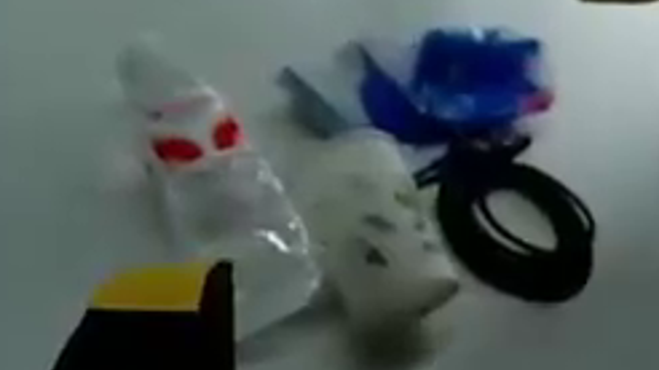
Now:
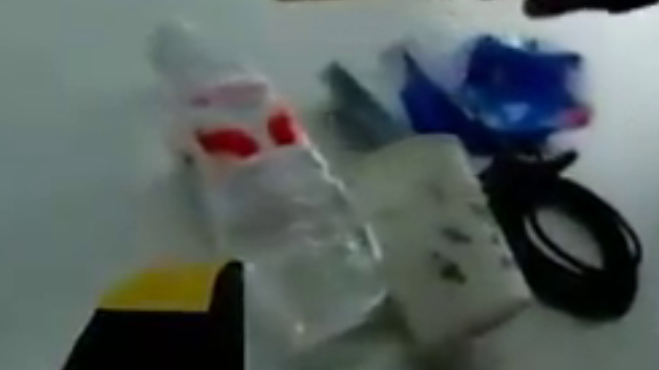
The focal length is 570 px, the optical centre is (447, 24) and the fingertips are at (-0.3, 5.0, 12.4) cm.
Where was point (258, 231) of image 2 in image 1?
[209, 228]
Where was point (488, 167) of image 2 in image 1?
[442, 156]
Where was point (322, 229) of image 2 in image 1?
[263, 222]
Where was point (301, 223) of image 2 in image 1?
[244, 218]
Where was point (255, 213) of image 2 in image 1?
[205, 211]
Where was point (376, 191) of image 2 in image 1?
[311, 186]
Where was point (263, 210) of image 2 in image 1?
[212, 208]
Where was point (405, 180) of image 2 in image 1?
[335, 175]
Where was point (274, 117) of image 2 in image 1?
[220, 125]
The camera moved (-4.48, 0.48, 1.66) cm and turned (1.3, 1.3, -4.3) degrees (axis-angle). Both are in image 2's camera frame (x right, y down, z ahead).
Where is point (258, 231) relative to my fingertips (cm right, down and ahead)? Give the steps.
In image 1: (209, 228)
Lens distortion: too large to triangulate
Depth ≈ 21.4 cm
Right of the camera ≈ -7.8 cm
Down from the camera ≈ 8.5 cm
From the fingertips = (right, down, depth) − fingertips = (-7.8, 8.5, 21.4) − (-0.3, 5.0, 12.4) = (-7.5, 3.5, 9.0) cm
If I closed now, would that point be between the fingertips? no
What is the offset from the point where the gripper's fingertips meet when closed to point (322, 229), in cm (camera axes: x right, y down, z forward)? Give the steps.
In image 1: (263, 222)
Lens distortion: too large to triangulate
Depth ≈ 21.2 cm
Right of the camera ≈ -5.0 cm
Down from the camera ≈ 8.1 cm
From the fingertips = (right, down, depth) − fingertips = (-5.0, 8.1, 21.2) − (-0.3, 5.0, 12.4) = (-4.7, 3.1, 8.8) cm
If I closed now, would that point be between the fingertips? no
